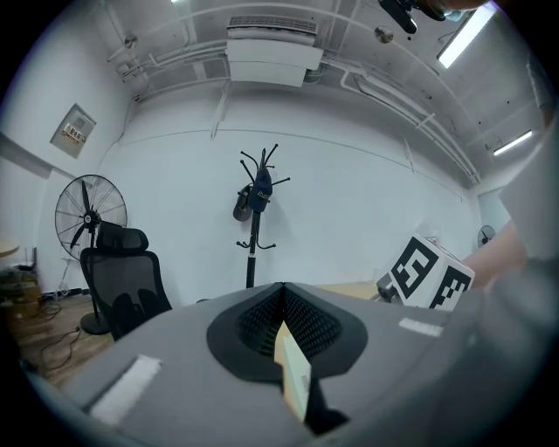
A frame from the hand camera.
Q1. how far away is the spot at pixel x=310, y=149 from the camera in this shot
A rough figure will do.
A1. 1162 mm

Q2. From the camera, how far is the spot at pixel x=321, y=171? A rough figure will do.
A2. 1130 mm

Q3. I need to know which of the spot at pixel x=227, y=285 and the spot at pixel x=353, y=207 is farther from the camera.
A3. The spot at pixel x=353, y=207

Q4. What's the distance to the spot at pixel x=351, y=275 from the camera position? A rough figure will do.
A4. 996 mm

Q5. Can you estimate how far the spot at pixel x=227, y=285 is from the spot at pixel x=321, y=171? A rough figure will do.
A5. 1227 mm

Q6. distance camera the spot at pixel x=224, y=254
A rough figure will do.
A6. 916 mm

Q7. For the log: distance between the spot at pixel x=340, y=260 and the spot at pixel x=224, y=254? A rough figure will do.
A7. 915 mm

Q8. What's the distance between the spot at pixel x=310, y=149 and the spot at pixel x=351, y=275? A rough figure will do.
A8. 1203 mm

